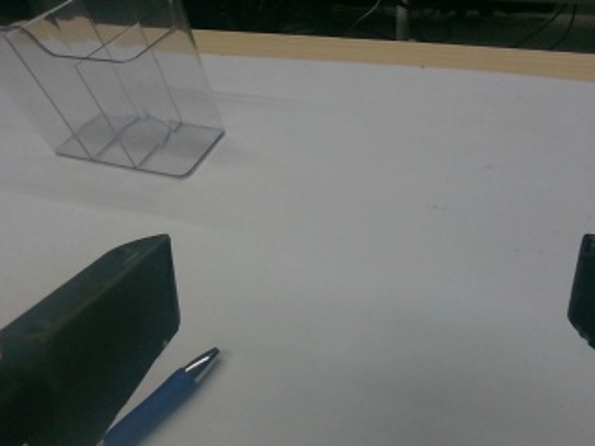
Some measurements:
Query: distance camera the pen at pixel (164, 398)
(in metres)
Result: 0.178 m or so.
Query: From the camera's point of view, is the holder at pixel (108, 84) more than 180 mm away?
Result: Yes.
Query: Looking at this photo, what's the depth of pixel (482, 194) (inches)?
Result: I'd estimate 9.4 in.
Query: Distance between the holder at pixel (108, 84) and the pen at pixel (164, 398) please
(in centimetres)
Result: About 17.6 cm apart.
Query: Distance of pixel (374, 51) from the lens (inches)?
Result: Looks like 16.6 in.
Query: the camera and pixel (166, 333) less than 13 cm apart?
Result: Yes.
